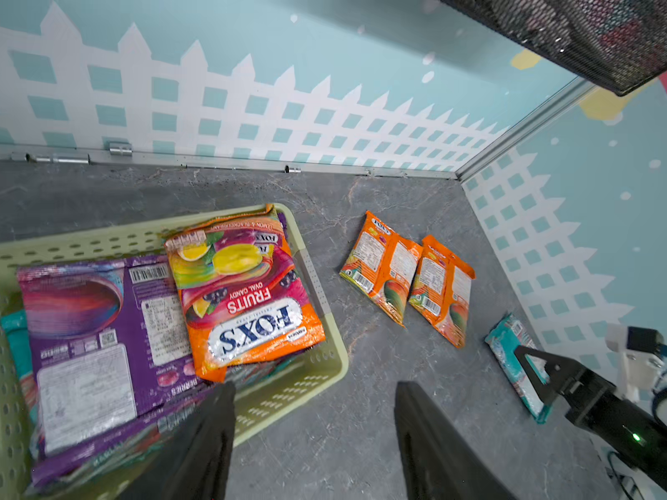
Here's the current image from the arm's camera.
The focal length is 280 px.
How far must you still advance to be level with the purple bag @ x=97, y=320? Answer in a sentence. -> The forward offset of the purple bag @ x=97, y=320 from the gripper's fingertips along the tool axis is 13.0 cm.
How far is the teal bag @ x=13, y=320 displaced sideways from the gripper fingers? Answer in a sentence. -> Measured left/right from the fingertips, the teal bag @ x=13, y=320 sits 25.5 cm left.
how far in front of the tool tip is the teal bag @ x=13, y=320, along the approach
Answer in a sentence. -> The approach depth from the fingertips to the teal bag @ x=13, y=320 is about 12.4 cm.
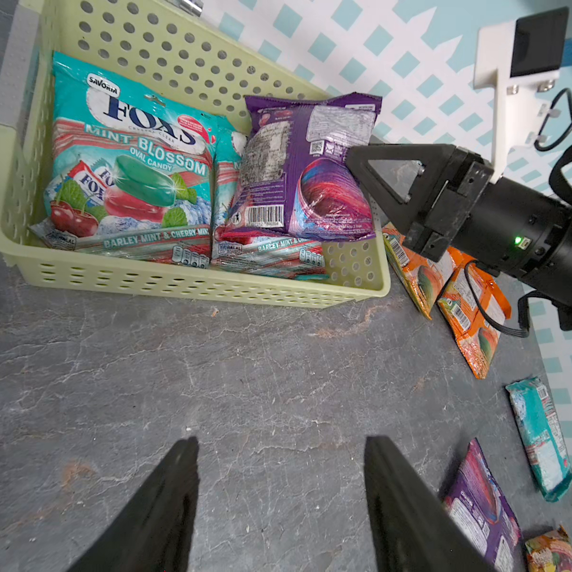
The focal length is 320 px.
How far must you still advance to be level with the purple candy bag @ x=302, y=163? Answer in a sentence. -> The forward offset of the purple candy bag @ x=302, y=163 from the gripper's fingertips along the tool axis is 21.8 cm.
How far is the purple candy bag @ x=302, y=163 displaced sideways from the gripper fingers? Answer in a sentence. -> Measured left/right from the fingertips, the purple candy bag @ x=302, y=163 sits 2.2 cm right.
